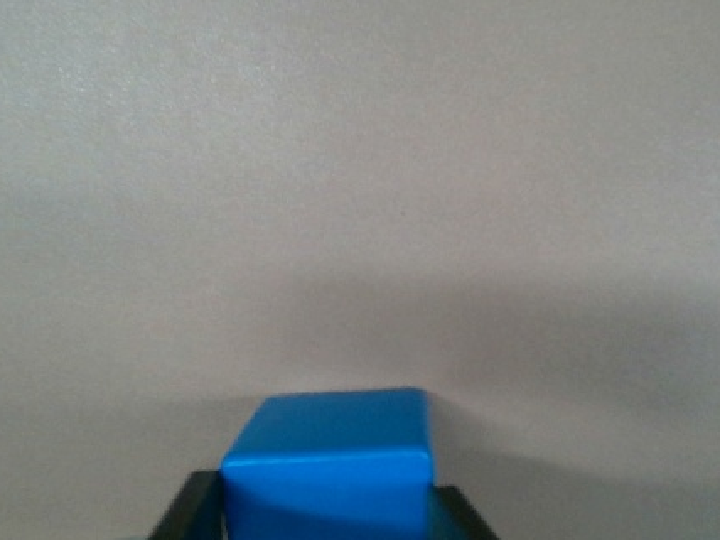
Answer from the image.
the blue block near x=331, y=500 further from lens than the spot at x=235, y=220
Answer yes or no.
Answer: no
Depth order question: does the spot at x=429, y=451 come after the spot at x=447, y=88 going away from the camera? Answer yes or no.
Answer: no
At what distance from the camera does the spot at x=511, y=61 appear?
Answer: 184 mm
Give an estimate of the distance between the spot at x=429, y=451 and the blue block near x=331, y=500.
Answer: 25 mm
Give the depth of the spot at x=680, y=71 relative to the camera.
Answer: 181 mm
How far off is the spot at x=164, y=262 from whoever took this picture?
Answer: 197 mm
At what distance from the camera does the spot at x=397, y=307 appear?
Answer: 193 mm
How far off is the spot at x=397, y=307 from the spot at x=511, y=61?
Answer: 78 mm
